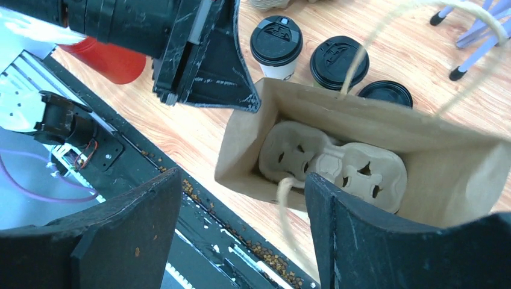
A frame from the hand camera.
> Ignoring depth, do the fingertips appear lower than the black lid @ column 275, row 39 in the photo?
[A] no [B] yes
B
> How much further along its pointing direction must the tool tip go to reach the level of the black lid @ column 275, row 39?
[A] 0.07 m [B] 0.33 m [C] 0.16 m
B
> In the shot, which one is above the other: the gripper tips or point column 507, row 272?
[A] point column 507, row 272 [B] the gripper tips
B
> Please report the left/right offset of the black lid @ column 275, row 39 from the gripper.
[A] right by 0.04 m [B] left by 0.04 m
A
